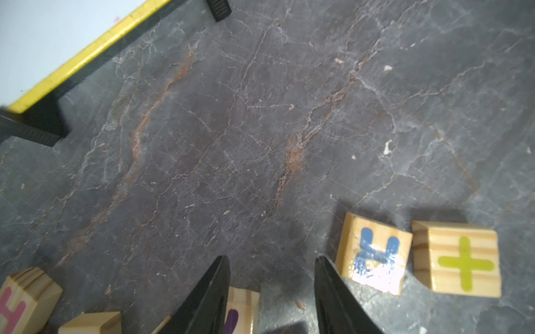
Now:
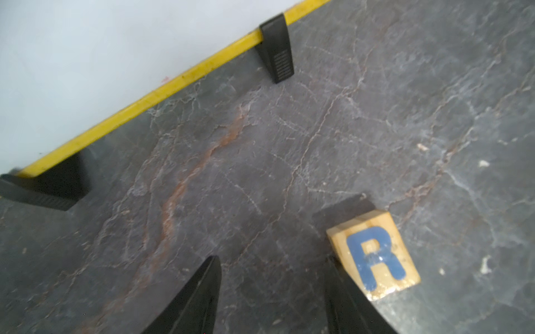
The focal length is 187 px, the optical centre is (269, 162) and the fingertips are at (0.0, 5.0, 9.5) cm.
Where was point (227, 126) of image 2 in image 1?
[179, 64]
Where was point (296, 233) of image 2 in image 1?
[239, 142]
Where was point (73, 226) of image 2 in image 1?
[60, 162]
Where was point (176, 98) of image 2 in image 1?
[135, 45]
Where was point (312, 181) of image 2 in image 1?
[250, 99]
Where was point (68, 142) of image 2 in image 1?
[43, 80]
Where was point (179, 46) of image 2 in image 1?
out of view
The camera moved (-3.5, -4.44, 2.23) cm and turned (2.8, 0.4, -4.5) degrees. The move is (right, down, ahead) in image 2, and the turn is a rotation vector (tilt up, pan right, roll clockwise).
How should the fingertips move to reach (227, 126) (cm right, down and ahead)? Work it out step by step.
Same point in image 1: (179, 64)
Lens distortion: small, but non-square pixels can throw off triangulation
Estimated depth: about 11.7 cm
Right of the camera: about -2.6 cm
Down from the camera: about -2.1 cm
From the fingertips = (right, down, depth) - fingertips = (-2.6, -2.1, 11.7) - (0.0, 5.0, 9.5) = (-2.6, -7.1, 2.2) cm
Between the fingers? no
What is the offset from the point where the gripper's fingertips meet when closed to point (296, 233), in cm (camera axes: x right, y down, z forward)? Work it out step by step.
Same point in image 1: (239, 142)
Lens distortion: small
Without the rotation = (239, 142) rotated by (-2.8, -0.4, 4.5) degrees = (239, 149)
Shift in y = 149 - 233 = -84 px
Pixels from centre = 149 - 162 = -13 px
Depth = (focal length * move down - pixels from centre * move ahead) / shift = (187 * (-4.44) - (-13) * 2.23) / (-84) = (-830.28 - (-28.99)) / (-84) = -801.29 / (-84) = 9.5 cm
Right of the camera: about 1.4 cm
Down from the camera: about 3.4 cm
From the fingertips = (right, down, depth) - fingertips = (1.4, 3.4, 9.5) - (0.0, 5.0, 9.5) = (1.4, -1.6, 0.0) cm
Between the fingers? maybe
